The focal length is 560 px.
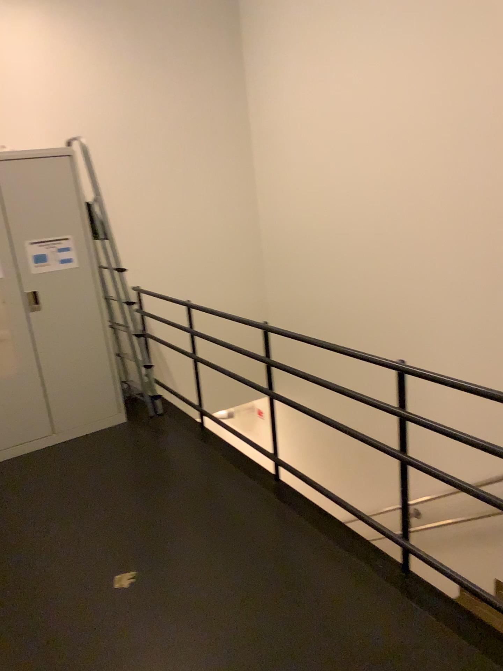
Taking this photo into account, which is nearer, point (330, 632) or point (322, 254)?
point (330, 632)

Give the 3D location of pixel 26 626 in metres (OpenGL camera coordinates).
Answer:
(-0.87, -1.15, -2.15)

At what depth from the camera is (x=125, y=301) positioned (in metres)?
3.92

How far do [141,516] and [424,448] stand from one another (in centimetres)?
187

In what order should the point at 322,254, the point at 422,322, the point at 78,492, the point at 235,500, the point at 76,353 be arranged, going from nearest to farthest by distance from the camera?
the point at 235,500
the point at 78,492
the point at 422,322
the point at 76,353
the point at 322,254

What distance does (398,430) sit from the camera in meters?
2.05

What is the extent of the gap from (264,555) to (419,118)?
250 cm

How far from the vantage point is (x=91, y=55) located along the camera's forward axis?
13.2 feet

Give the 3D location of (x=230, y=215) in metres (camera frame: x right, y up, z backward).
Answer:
(-0.17, 0.99, -4.84)

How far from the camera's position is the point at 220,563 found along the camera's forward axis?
239cm

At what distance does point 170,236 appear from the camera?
15.0 ft

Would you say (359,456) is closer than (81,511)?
No

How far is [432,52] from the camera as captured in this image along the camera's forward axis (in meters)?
3.04

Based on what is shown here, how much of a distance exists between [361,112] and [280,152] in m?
0.99

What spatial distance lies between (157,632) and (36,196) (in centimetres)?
263

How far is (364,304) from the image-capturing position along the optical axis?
12.9 ft

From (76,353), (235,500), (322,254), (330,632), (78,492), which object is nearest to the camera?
(330,632)

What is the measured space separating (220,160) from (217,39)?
936 millimetres

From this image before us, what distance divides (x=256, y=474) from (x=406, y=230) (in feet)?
5.73

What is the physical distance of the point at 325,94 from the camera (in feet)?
12.6

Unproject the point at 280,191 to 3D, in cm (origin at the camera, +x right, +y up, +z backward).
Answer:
(25, 112, -455)

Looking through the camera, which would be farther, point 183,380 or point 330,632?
point 183,380

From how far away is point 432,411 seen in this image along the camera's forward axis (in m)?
3.48
